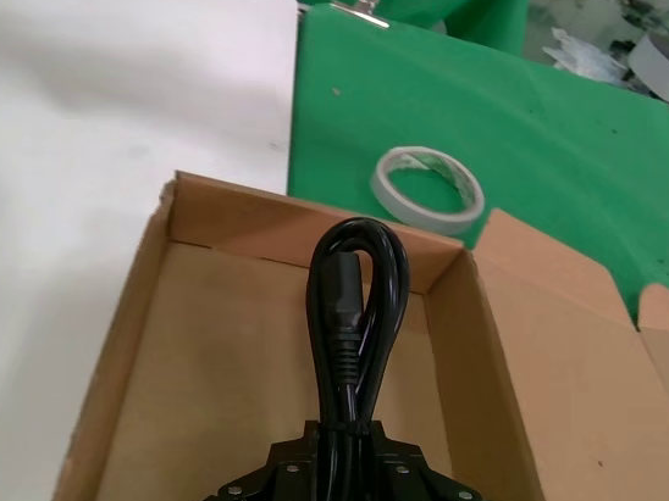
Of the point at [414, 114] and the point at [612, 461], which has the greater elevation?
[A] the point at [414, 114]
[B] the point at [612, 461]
[B] the point at [612, 461]

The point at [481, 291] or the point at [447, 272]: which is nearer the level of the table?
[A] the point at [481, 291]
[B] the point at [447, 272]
[B] the point at [447, 272]

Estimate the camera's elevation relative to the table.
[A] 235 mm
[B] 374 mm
[A] 235 mm

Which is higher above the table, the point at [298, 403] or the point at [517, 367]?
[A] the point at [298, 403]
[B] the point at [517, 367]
[B] the point at [517, 367]

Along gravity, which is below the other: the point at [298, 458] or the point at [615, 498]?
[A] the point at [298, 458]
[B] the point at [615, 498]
[B] the point at [615, 498]

